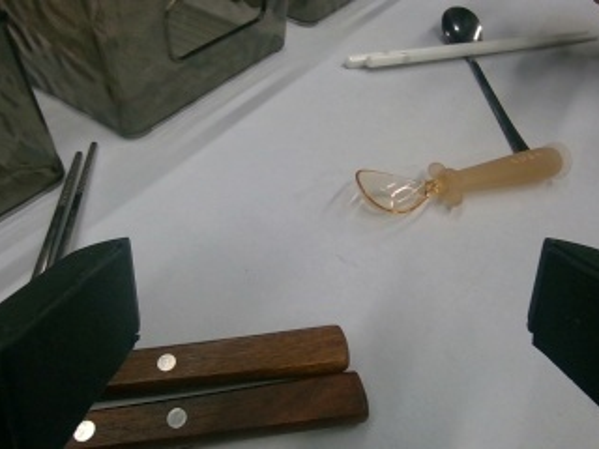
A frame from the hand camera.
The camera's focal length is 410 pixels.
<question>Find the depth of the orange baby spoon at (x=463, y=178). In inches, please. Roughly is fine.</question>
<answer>8</answer>
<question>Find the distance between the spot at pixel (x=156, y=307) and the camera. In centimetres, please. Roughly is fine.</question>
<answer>16</answer>
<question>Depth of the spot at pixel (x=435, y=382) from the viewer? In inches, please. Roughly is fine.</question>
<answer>6</answer>
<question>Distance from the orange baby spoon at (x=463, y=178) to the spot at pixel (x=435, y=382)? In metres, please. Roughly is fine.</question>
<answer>0.11</answer>
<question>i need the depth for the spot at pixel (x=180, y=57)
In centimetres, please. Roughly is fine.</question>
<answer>22</answer>
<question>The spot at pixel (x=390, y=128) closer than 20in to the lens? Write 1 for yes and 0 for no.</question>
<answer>1</answer>
